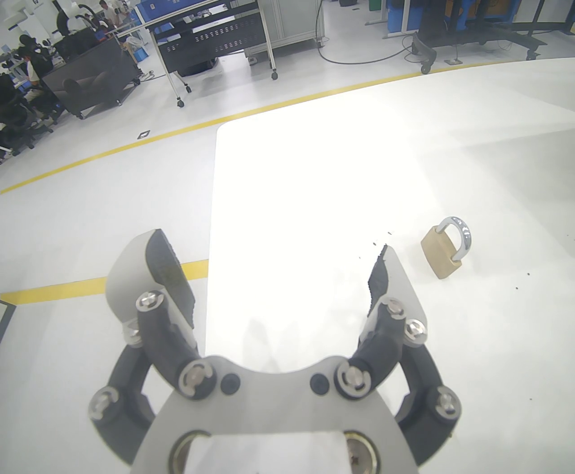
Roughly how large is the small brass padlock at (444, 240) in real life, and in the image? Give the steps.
Physical size ≈ 4.3 cm
Edge pixels: (434, 225), (461, 265)
Size in the image = √((461 - 434)² + (265 - 225)²) = 48 px
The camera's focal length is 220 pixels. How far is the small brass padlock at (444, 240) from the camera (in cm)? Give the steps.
Distance = focal length · physical size / size in the image = 220 · 4.3 / 48 = 19.7 cm
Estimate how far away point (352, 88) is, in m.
1.76
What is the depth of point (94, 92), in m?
2.75
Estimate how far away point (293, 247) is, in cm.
26.7
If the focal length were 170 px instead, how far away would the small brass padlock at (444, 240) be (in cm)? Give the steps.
Distance = focal length · physical size / size in the image = 170 · 4.3 / 48 = 15.2 cm
